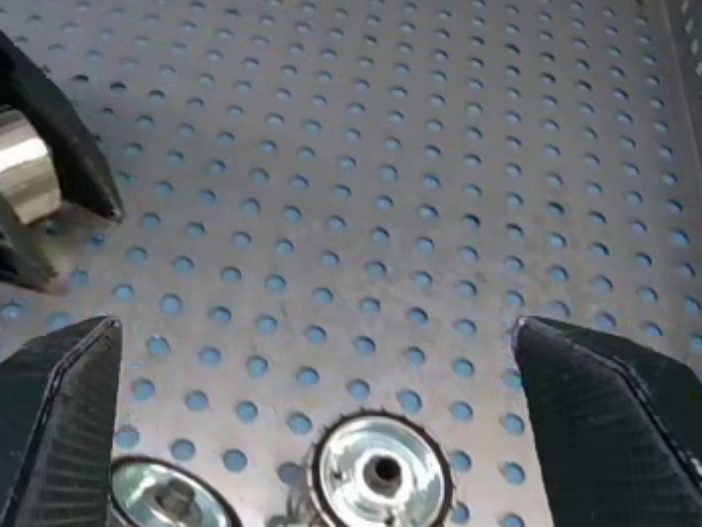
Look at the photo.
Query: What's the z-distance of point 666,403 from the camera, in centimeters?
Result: 7.8 centimeters
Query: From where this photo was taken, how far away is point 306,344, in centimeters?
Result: 24.0 centimeters
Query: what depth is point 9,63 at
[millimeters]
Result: 230 millimeters
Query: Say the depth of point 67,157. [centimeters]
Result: 24.1 centimeters
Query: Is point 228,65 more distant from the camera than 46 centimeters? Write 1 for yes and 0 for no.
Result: 0
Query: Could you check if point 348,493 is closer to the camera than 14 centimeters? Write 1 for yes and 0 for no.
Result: 0
